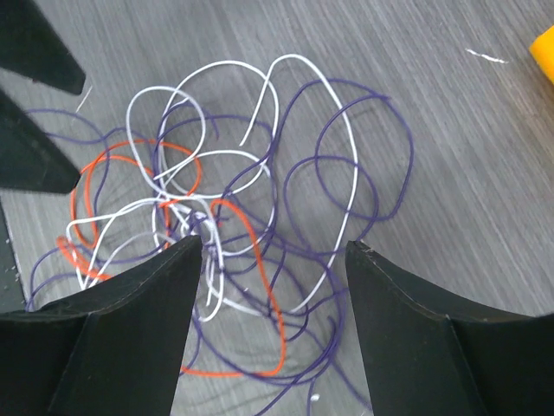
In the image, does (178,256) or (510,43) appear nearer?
(178,256)

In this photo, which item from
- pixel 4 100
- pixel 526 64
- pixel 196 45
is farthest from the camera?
pixel 196 45

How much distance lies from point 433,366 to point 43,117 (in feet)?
1.068

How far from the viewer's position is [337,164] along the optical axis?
8.80 inches

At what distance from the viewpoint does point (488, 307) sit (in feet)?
0.251

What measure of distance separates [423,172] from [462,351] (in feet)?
0.570

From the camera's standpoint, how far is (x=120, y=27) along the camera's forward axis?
0.884ft

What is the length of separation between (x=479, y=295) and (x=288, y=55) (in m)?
0.197

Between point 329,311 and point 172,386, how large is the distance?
0.411 ft

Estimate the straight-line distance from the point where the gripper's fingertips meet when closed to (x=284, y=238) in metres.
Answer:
0.077

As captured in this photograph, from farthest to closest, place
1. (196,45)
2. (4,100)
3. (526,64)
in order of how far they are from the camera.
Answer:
(196,45)
(526,64)
(4,100)

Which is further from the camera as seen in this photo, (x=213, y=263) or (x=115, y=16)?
(x=115, y=16)

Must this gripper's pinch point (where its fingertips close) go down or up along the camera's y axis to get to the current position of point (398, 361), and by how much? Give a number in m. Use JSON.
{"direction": "down", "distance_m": 0.021}

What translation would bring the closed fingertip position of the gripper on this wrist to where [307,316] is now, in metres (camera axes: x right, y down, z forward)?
(0.022, 0.052, 0.068)

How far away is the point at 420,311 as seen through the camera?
7.2cm

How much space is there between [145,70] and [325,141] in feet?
0.497

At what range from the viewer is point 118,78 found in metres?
0.265

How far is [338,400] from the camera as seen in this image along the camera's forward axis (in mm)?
210

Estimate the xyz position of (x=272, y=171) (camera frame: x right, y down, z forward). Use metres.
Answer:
(-0.004, -0.024, 0.228)

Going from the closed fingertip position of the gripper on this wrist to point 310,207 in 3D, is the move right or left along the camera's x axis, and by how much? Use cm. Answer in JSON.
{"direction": "right", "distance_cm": 2.4}

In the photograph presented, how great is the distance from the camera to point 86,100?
270 millimetres

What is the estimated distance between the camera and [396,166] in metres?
0.216

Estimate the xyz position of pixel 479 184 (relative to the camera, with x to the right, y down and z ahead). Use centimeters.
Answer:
(12.2, -1.4, 20.4)

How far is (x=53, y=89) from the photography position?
0.911 ft

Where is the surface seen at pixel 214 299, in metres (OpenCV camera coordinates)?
(-0.044, 0.063, 0.232)

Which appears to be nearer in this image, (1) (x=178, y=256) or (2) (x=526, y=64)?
(1) (x=178, y=256)

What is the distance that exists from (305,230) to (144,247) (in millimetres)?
119
